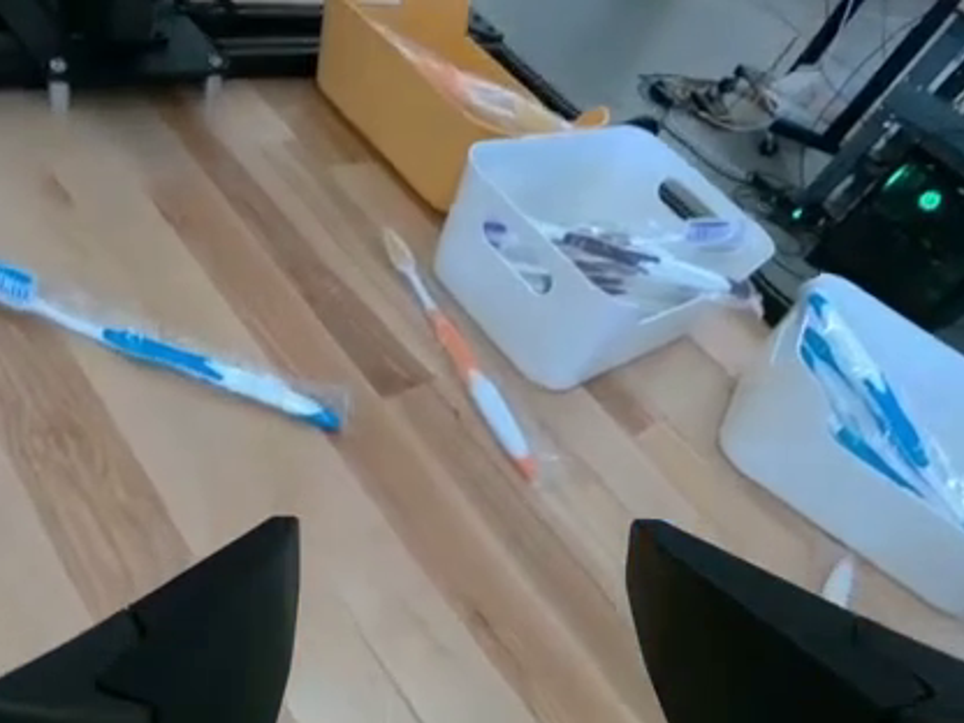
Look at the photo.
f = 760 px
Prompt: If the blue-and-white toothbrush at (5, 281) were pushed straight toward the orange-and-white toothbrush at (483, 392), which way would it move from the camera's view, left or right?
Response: Right

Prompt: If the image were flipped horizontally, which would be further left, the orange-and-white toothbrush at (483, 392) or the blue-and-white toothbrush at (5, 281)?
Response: The orange-and-white toothbrush

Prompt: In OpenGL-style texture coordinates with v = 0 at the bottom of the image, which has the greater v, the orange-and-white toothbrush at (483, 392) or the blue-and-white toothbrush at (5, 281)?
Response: The blue-and-white toothbrush

